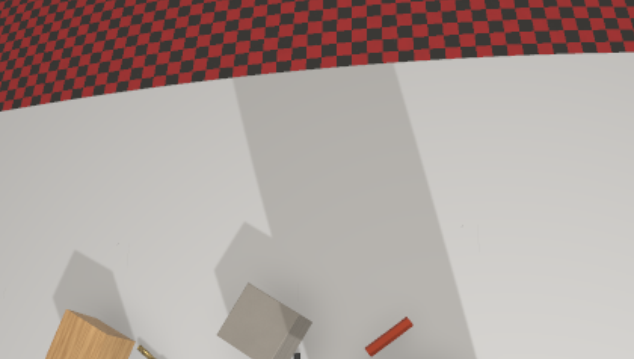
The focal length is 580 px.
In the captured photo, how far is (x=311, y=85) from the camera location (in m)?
0.57

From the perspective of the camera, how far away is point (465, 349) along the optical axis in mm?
446

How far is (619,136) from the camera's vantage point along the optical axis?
1.587ft

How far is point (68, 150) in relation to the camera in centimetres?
60.0

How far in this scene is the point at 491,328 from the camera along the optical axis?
0.45 metres

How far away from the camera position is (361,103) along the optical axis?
0.55 metres
